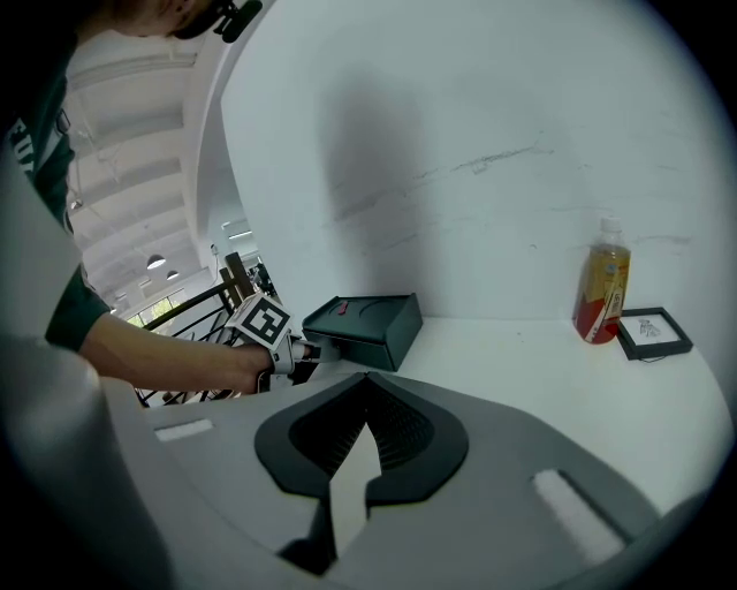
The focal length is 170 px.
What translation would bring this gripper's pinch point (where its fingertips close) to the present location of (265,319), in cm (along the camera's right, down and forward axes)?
(-13.8, -1.3, 11.4)

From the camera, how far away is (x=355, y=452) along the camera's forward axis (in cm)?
17.0

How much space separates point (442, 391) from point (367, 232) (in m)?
0.366

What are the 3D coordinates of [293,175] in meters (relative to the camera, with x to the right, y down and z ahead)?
(-0.230, -0.348, 0.444)

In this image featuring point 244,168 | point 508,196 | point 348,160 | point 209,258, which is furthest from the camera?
point 209,258

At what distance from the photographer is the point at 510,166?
18.3 centimetres

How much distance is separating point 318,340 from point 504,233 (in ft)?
1.366

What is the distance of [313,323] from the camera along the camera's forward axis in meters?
0.408

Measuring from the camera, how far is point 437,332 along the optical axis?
13.29 inches

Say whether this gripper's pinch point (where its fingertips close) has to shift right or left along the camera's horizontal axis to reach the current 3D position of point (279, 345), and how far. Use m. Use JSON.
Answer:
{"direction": "left", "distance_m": 0.120}

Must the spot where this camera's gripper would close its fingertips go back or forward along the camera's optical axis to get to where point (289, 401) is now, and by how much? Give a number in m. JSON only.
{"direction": "back", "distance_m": 0.036}

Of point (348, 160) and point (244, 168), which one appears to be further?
point (244, 168)

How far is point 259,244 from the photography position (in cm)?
77.2

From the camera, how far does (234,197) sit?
2.568 meters

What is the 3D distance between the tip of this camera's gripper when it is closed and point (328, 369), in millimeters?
261

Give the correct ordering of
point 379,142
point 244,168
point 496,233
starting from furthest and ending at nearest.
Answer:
point 244,168 → point 379,142 → point 496,233

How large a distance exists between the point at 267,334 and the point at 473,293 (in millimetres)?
358

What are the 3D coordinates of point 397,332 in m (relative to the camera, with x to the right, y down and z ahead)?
(0.048, 0.071, 0.290)

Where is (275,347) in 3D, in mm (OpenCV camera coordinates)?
(-128, 77, 214)

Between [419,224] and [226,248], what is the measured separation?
4.373 metres

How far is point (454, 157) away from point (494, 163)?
0.065 m

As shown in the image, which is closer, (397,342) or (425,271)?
(397,342)

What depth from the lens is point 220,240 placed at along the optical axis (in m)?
2.940

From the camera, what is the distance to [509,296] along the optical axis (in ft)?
0.879

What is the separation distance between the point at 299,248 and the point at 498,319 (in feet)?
1.988

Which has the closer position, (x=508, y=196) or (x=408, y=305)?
(x=508, y=196)

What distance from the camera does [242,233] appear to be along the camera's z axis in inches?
133.09
